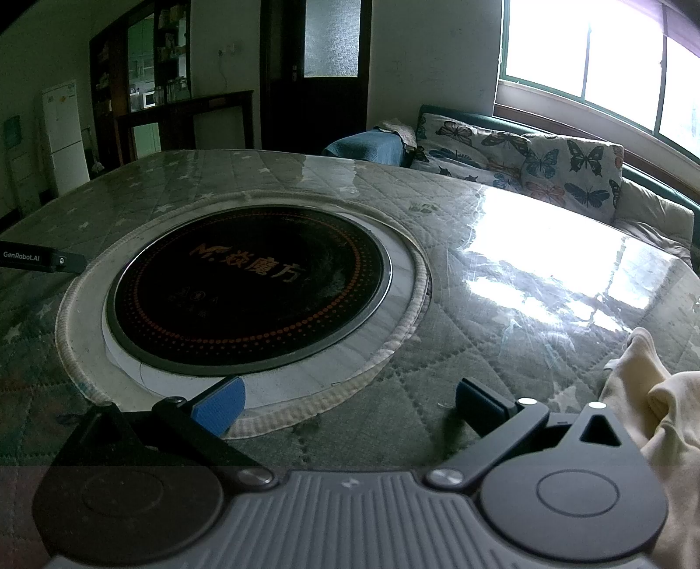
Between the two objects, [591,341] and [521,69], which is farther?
[521,69]

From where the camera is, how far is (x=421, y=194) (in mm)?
376

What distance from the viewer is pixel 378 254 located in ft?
0.86

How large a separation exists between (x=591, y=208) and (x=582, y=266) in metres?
1.44

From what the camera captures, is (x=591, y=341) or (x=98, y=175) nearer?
(x=591, y=341)

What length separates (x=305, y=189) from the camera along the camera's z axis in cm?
37.6

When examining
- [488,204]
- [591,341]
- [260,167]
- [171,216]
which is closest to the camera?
[591,341]

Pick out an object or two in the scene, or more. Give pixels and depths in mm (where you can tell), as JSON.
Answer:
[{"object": "black round hotplate", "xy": [250, 288], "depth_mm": 217}, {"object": "white fridge", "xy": [63, 135]}, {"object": "crumpled cream garment", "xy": [652, 402]}, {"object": "pale fabric ring", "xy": [394, 345]}]

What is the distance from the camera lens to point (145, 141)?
110.64 inches

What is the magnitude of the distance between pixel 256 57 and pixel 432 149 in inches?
59.77

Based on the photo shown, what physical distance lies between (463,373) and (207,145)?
2893 mm

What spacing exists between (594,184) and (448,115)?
34.31 inches

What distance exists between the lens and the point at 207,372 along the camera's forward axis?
0.516 feet

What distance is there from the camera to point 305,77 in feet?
6.54

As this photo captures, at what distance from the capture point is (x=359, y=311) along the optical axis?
202mm

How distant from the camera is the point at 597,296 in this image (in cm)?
22.7

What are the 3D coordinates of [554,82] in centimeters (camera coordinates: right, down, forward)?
(149.9, -160.6, 160.9)

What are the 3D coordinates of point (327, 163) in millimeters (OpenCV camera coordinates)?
(-36, -215, 474)
